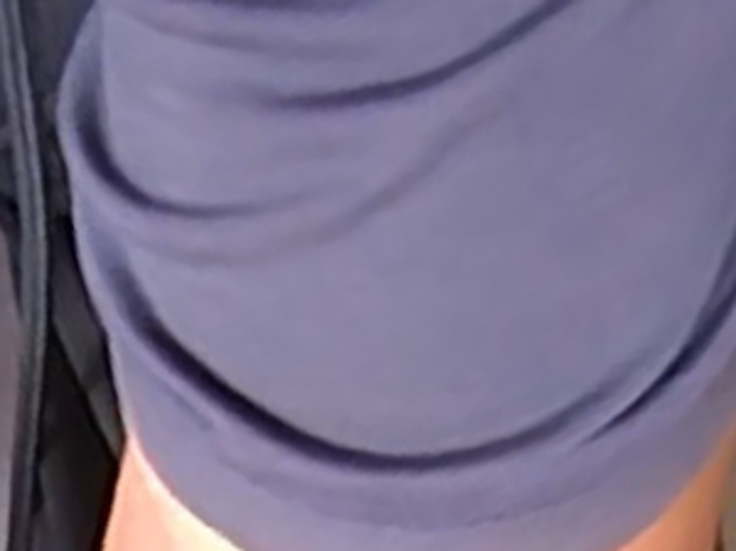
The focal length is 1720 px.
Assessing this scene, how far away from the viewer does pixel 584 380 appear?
16.2 cm

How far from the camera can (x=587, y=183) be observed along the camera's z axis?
6.01 inches

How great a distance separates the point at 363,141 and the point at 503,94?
1.3cm

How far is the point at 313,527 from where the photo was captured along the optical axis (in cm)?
17.5

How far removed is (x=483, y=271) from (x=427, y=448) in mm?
19

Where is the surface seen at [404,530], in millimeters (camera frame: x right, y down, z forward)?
(4, 25, 170)

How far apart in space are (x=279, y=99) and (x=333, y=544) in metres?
0.047

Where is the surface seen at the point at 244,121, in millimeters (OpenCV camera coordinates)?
(-11, -14, 157)

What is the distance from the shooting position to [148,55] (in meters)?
0.164

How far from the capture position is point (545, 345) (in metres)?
0.160

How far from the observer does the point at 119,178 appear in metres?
0.174

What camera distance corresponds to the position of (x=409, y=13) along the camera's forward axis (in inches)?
5.83

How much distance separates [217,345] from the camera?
168mm

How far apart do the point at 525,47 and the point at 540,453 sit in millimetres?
40

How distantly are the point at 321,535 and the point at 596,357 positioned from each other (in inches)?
1.36

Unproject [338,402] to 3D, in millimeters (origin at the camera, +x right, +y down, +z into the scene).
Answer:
(-3, 12, 164)

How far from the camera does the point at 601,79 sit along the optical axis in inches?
5.94
